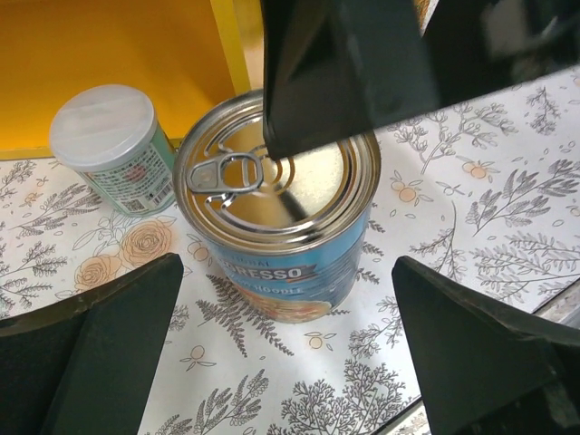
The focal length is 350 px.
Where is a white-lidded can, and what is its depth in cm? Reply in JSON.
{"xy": [107, 136], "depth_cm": 21.7}
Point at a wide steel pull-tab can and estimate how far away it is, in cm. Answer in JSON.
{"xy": [281, 224], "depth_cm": 13.5}
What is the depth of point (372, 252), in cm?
24.0
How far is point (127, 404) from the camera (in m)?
0.105
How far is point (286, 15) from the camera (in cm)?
9.1
